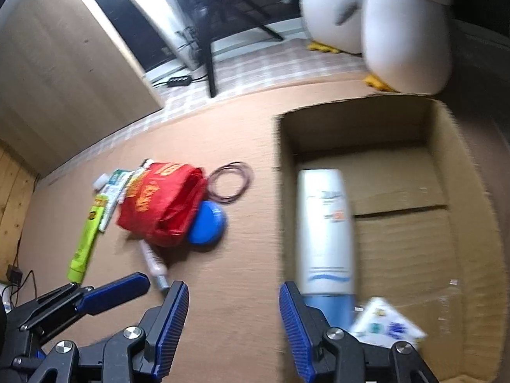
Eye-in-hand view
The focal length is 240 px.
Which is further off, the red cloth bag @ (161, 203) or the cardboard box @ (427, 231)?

red cloth bag

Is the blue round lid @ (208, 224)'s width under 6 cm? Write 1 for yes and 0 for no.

1

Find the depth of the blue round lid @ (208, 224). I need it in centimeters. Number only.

25.3

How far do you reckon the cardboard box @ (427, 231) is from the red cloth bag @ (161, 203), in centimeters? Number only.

26.8

